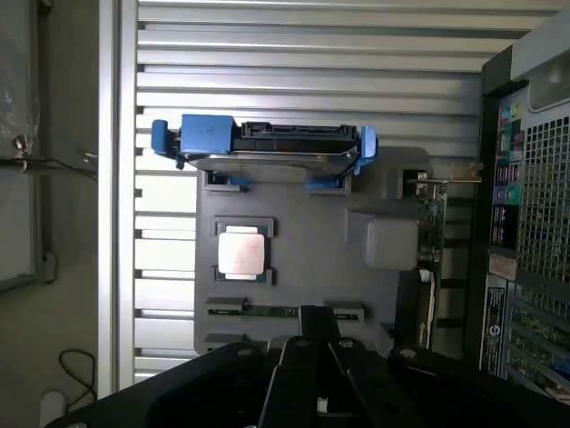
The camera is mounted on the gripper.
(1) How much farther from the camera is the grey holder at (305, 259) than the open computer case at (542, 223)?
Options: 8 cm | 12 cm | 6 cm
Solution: 8 cm
